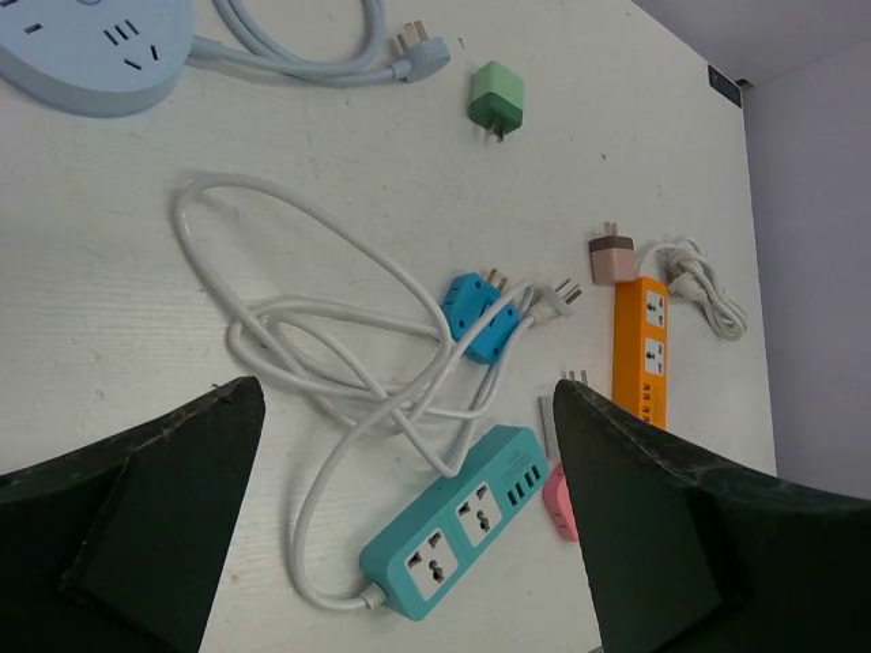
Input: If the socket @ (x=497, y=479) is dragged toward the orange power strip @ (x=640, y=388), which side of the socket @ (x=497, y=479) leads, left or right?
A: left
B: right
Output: B
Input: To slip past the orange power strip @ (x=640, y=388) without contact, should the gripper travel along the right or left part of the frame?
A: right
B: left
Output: B
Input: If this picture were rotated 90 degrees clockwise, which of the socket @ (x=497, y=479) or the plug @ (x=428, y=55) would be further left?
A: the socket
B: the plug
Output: A
